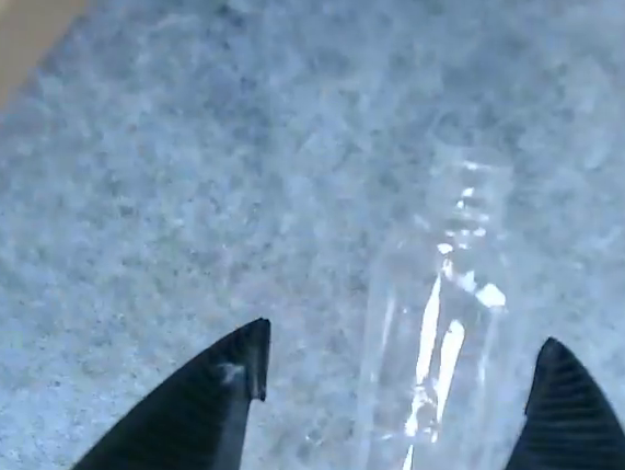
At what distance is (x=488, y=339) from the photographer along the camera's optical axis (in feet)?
0.521

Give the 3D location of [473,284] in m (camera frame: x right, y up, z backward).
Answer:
(0.049, -0.015, -0.151)

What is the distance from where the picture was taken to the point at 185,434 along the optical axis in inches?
3.43

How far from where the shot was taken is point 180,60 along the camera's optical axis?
0.132 meters

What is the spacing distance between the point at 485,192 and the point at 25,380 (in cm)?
17.5

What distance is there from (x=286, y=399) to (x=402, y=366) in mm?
44

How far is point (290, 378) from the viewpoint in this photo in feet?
0.567

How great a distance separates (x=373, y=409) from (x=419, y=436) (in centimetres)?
2.1

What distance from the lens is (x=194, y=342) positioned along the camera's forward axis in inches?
6.70

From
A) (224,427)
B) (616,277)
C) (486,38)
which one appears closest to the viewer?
(224,427)

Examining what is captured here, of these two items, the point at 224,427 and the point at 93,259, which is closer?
the point at 224,427

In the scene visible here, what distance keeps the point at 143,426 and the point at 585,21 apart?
0.438 feet

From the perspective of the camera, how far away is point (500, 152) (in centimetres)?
13.5

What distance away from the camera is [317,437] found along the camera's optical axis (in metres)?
0.183

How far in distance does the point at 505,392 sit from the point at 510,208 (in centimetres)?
6.7

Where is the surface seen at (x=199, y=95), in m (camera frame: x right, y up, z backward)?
(-0.031, 0.038, -0.135)

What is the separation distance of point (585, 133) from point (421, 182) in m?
0.044

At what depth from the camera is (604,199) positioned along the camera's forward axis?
0.451ft

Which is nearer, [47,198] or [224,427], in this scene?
[224,427]

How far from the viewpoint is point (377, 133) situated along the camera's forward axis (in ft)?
0.444

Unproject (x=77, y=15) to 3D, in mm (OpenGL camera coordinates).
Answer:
(-60, 56, -127)

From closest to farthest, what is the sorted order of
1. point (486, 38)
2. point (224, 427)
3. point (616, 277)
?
point (224, 427)
point (486, 38)
point (616, 277)
